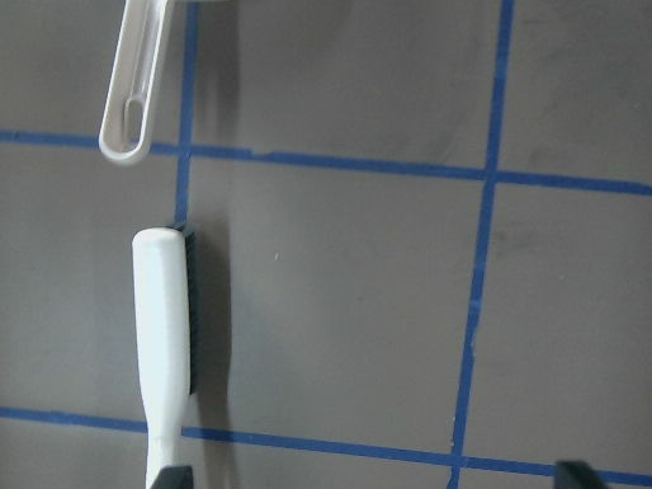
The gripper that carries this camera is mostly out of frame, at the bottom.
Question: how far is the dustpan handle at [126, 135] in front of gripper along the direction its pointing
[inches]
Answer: Approximately 11.1 in.

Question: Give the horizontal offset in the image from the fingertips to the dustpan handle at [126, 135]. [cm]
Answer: 16.0 cm to the left.

